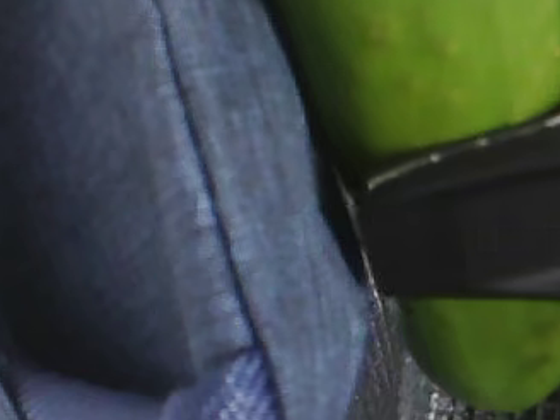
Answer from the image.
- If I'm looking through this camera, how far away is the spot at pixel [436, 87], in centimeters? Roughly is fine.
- 8 centimeters
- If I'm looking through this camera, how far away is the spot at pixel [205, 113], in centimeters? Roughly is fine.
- 8 centimeters
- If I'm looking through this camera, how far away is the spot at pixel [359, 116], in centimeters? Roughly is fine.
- 8 centimeters
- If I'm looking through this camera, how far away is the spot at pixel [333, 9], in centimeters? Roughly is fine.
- 8 centimeters
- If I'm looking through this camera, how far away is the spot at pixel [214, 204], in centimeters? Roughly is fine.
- 8 centimeters
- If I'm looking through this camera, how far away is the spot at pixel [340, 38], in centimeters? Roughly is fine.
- 8 centimeters
